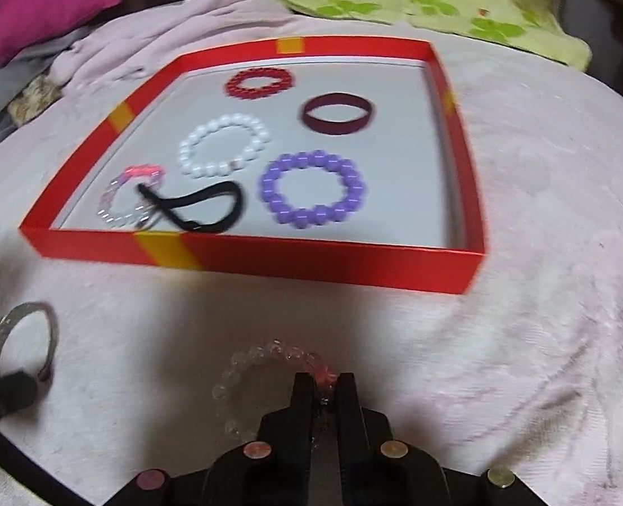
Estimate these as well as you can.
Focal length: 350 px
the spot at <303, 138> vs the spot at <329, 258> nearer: The spot at <329, 258>
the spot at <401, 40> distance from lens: 281 mm
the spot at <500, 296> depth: 141 mm
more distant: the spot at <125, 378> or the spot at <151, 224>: The spot at <151, 224>
